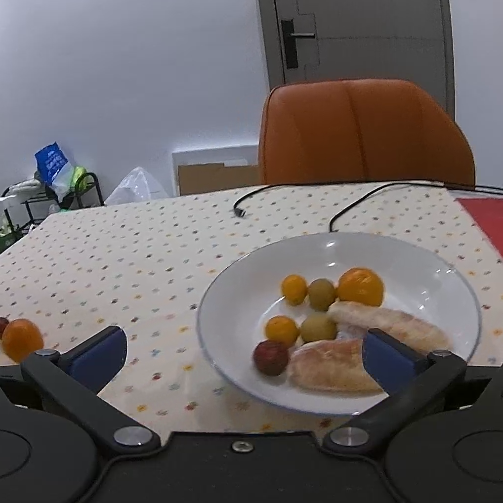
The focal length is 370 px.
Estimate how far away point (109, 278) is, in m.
0.399
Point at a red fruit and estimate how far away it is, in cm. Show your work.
Location: (270, 357)
Edge pixels: (252, 354), (288, 363)
Size in the image = sqrt((288 - 252)^2 + (363 - 354)^2) = 37 px
Real size: about 2.5 cm
Distance = focal length * real size / size in the image = 370 * 2.5 / 37 = 25.0 cm
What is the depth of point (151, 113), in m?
1.722
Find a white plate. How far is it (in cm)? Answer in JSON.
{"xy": [420, 256], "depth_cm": 29.3}
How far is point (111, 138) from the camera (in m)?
1.810
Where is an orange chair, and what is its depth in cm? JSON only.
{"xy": [362, 133], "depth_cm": 70.0}
